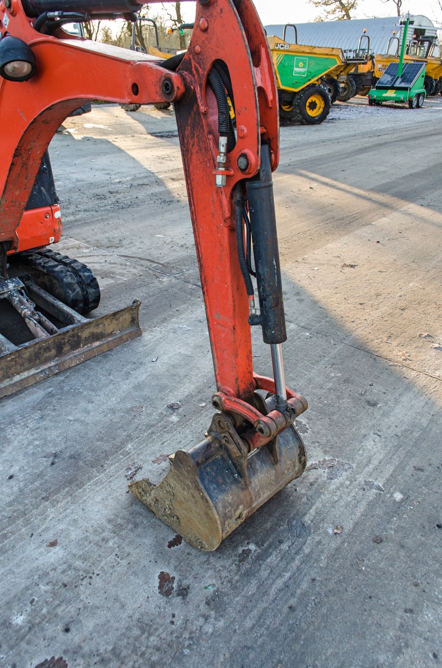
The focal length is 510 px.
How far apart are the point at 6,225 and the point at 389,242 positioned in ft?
15.8

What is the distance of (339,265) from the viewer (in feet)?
19.7

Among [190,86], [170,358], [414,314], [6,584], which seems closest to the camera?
[190,86]

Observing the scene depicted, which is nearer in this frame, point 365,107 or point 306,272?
point 306,272

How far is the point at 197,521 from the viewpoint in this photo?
2457mm

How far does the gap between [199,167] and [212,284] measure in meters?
0.51

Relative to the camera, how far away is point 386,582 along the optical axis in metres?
2.43

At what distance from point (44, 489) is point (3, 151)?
210 centimetres

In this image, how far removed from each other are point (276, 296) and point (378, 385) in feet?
6.90

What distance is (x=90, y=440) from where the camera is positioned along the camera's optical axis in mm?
3270

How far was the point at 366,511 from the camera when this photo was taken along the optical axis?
2.81 m

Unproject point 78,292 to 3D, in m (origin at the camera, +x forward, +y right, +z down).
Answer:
(4.37, -1.22, -0.35)

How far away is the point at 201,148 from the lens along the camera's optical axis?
2082 mm

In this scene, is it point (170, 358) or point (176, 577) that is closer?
point (176, 577)

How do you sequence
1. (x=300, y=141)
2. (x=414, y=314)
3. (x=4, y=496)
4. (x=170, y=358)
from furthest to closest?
(x=300, y=141) > (x=414, y=314) > (x=170, y=358) > (x=4, y=496)

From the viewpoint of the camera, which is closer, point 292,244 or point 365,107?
point 292,244

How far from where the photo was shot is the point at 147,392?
374 centimetres

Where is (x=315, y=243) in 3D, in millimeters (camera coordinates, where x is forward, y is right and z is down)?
(6629, 1237, -1181)

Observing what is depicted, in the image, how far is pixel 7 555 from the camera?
253cm

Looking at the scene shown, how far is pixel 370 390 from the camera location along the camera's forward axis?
151 inches

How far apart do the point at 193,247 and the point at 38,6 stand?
149 inches

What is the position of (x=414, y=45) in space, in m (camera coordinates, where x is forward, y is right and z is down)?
(28.83, 10.96, -16.33)

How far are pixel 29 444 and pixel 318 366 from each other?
7.32ft
